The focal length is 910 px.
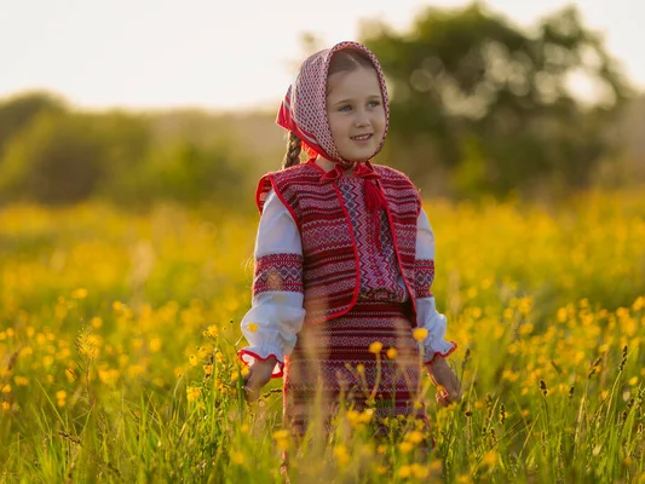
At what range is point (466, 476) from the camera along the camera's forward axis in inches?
99.4

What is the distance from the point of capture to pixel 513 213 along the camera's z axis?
1184 centimetres

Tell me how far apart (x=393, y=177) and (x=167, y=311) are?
9.10 ft

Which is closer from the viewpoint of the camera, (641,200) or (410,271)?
(410,271)

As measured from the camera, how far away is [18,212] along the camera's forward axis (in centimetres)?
1897

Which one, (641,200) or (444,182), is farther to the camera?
(444,182)

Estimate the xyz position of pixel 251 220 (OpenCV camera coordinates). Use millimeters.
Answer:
(-1156, -343, 14794)

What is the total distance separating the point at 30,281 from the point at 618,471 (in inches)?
246

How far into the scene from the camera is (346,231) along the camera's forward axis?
9.53 feet

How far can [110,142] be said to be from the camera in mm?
26924

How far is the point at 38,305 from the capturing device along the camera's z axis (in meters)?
7.57

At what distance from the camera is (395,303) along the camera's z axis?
2963 millimetres

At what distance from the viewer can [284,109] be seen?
3.14 m

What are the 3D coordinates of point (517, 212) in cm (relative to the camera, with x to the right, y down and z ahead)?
(262, -40, 1231)

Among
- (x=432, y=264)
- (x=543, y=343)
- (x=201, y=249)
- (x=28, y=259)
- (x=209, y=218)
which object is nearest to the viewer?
(x=432, y=264)

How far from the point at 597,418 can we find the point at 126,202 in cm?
2203

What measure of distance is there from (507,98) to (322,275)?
817 inches

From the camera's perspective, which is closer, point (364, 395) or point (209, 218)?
point (364, 395)

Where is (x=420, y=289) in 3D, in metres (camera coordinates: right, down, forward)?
(0.33, 0.16, 3.09)

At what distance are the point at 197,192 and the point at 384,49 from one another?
20.1 feet

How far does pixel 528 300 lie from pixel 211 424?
2.27m

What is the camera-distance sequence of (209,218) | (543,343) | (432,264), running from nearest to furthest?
(432,264) < (543,343) < (209,218)

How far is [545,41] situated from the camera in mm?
22618
